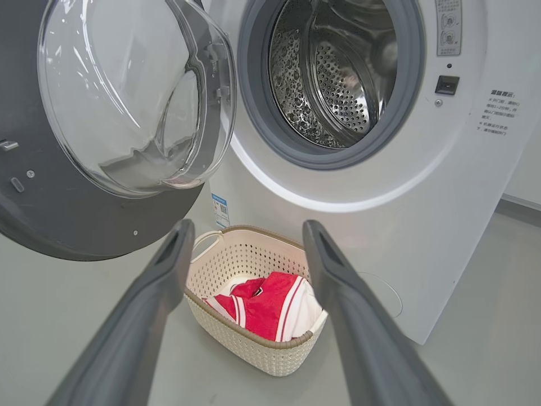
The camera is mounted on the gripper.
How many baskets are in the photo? There is one basket.
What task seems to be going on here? Doing the laundry.
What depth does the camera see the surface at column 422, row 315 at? Roughly 48.7 cm.
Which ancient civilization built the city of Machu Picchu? The Inca built Machu Picchu in the 15th century.
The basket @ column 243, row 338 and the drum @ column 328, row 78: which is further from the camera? The drum.
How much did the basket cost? Can't tell from the photo.
